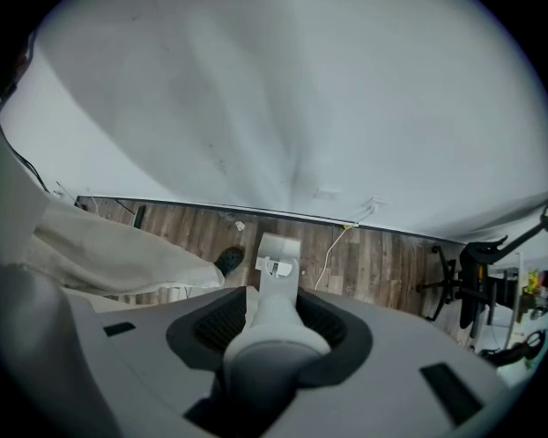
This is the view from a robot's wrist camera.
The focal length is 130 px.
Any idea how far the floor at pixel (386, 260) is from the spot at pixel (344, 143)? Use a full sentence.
In the real scene, the floor at pixel (386, 260) and the spot at pixel (344, 143) are separated by 0.897 metres, point to point.

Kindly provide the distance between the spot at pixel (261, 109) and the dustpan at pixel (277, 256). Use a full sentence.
From the spot at pixel (261, 109) to the dustpan at pixel (277, 256) it is 0.698 metres.

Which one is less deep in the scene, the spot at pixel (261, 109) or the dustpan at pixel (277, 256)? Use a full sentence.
Measured from the camera, the closer of the spot at pixel (261, 109) and the dustpan at pixel (277, 256) is the spot at pixel (261, 109).

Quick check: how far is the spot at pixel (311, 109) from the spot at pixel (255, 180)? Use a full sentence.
In the real scene, the spot at pixel (311, 109) and the spot at pixel (255, 180) are separated by 0.320 metres, point to point.

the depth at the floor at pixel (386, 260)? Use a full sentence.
The distance from the camera to the floor at pixel (386, 260) is 0.739 metres.

